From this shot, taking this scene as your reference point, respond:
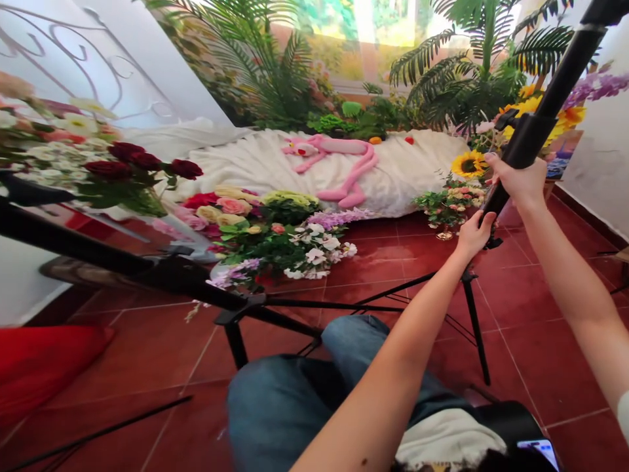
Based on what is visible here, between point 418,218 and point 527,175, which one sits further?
point 418,218

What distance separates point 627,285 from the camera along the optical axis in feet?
2.04

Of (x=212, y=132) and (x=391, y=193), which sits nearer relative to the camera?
(x=391, y=193)

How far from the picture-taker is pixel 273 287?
1124mm

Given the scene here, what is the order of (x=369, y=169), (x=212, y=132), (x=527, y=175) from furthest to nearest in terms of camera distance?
1. (x=212, y=132)
2. (x=369, y=169)
3. (x=527, y=175)

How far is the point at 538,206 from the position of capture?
0.18 m

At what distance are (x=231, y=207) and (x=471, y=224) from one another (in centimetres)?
123.4

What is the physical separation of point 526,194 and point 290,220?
3.643ft

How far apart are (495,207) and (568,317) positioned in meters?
0.25

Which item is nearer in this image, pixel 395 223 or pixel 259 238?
pixel 259 238

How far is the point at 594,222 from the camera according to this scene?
107.0 centimetres

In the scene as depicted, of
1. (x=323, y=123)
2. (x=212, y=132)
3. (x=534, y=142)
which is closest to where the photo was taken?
(x=534, y=142)

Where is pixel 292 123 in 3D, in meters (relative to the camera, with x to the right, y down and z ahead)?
(-0.188, -1.453, 2.476)

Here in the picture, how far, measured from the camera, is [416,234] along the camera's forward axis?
4.874 ft

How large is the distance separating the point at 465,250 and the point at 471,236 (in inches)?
1.47

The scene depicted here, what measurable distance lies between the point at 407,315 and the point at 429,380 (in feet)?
1.01

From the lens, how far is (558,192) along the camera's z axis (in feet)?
4.67

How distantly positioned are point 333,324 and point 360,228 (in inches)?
48.44

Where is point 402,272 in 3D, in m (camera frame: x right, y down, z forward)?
(0.468, 0.301, 1.220)

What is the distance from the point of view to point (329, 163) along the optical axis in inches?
66.26

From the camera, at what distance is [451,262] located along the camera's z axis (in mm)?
299

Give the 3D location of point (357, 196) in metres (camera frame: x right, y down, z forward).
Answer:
(0.219, -0.315, 1.334)

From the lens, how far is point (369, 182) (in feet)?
4.61
